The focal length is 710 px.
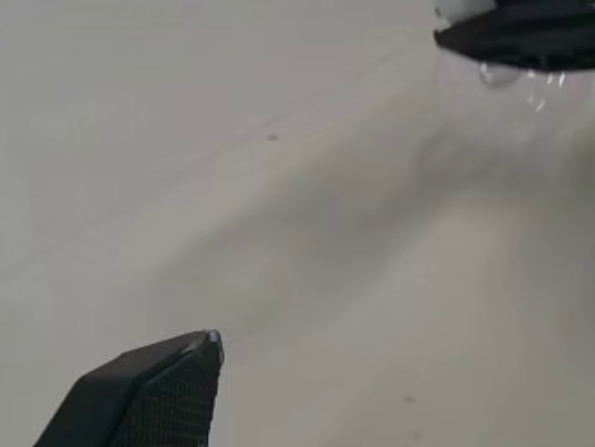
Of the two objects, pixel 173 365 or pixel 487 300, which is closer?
pixel 173 365

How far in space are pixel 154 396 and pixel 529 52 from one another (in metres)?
0.204

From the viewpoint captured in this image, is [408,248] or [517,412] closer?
[517,412]

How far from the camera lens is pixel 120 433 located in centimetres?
7.1

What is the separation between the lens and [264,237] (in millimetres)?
284

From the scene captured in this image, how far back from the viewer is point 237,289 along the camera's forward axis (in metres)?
0.257

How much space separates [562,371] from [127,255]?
16.8 cm

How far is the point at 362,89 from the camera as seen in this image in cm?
39.4

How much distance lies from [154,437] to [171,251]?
20.5cm

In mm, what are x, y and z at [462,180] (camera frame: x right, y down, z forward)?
(72, -19, 305)

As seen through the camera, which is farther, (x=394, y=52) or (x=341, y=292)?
(x=394, y=52)

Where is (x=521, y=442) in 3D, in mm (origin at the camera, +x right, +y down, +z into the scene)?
(62, 62, 186)

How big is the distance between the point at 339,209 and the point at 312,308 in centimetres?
6.4

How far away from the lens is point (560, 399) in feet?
0.645

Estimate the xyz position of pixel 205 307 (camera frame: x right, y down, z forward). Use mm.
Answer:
(-31, 30, 251)

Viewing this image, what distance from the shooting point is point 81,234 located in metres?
0.299

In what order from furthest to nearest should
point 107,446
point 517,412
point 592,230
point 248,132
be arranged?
1. point 248,132
2. point 592,230
3. point 517,412
4. point 107,446

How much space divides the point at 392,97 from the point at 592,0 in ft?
0.545

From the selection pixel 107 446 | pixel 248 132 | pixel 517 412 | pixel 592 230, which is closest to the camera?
pixel 107 446

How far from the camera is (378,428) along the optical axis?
0.649 feet

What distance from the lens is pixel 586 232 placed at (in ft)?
0.864

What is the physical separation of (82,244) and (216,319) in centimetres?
7.7

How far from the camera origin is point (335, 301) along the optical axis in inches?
9.62
